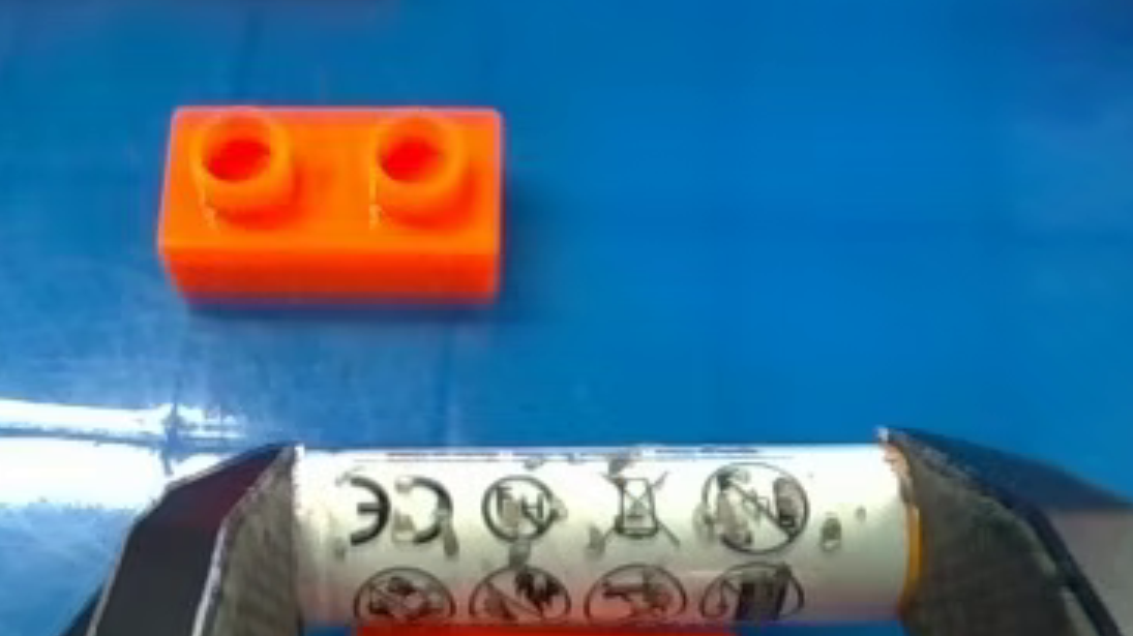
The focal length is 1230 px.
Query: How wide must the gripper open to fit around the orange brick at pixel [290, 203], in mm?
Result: 20 millimetres.
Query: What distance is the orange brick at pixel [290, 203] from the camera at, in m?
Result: 0.124 metres.
